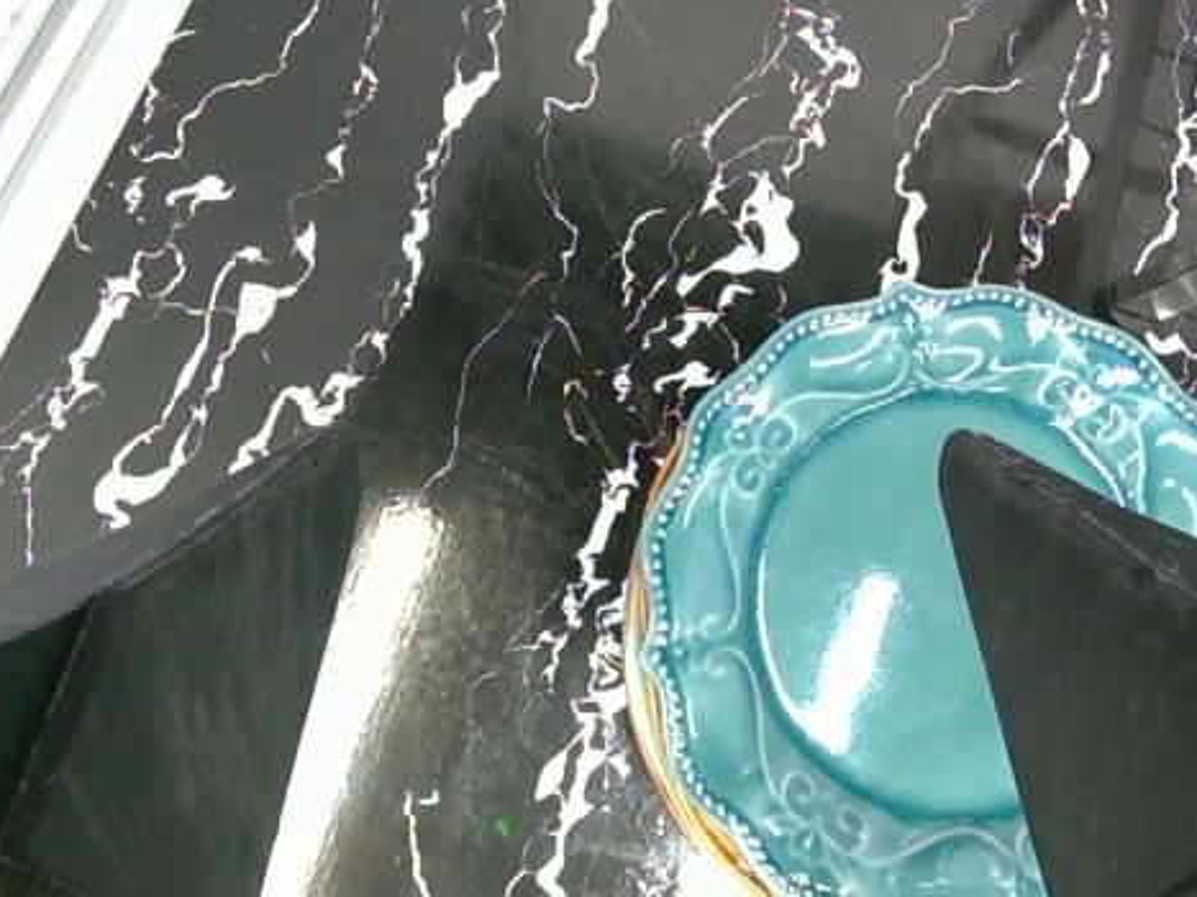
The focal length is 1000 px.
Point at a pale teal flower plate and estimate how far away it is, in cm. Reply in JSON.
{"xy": [811, 662], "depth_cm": 31.7}
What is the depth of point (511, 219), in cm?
37.2
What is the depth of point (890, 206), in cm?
38.7
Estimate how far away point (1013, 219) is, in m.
0.391
